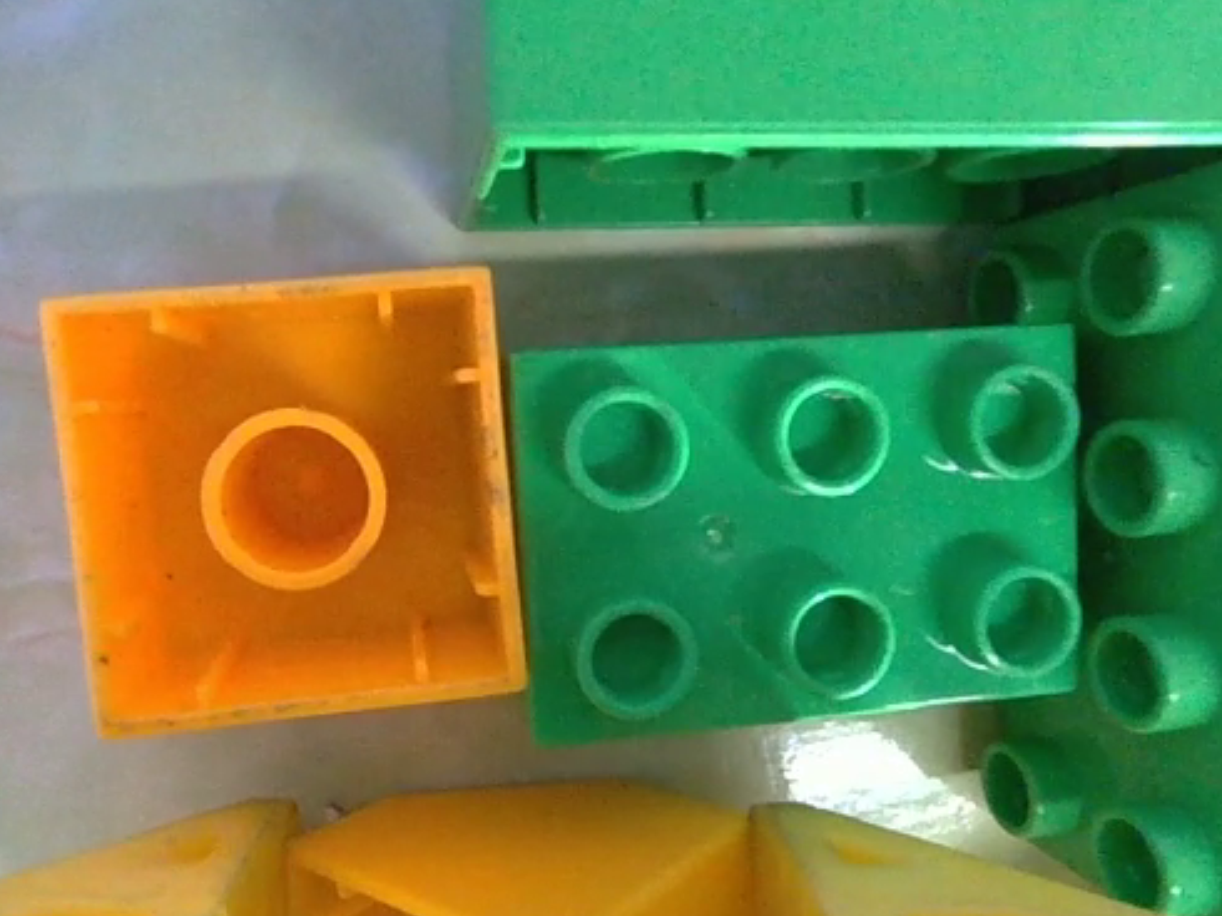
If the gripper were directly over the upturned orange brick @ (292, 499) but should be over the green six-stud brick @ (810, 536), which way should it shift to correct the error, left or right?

right

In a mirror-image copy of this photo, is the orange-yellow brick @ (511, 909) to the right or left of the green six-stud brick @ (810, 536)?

right

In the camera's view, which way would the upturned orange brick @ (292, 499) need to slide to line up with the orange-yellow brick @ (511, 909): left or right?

right

